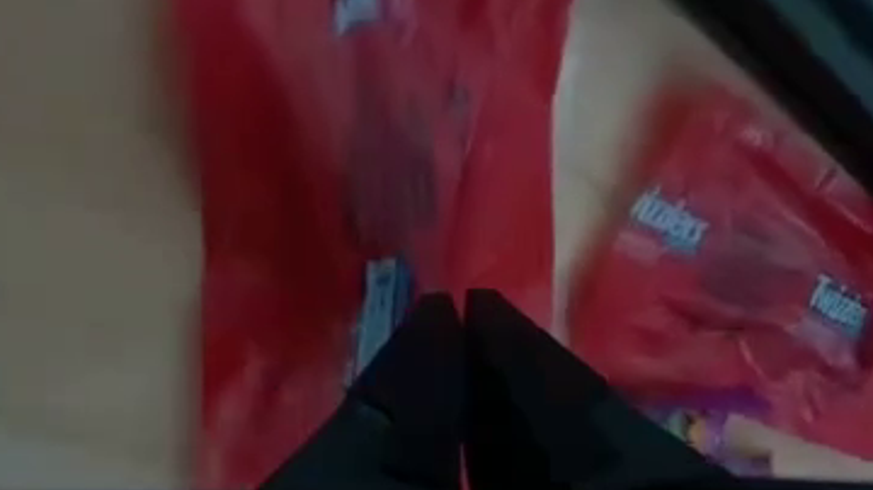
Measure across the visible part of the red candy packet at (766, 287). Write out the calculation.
Physical size ~ 5.1 cm
Opposite edges: (720, 388), (826, 157)
Size in pixels = sqrt((826 - 720)**2 + (388 - 157)**2) = 254 px
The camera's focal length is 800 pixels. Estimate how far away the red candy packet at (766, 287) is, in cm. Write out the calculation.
Distance from the camera = focal length * physical size / size in pixels = 800 * 5.1 / 254 = 16.1 cm
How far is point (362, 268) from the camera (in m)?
0.11
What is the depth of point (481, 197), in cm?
11.9
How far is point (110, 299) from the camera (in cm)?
10.6
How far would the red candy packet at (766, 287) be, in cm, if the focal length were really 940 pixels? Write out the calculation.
Distance from the camera = focal length * physical size / size in pixels = 940 * 5.1 / 254 = 18.9 cm
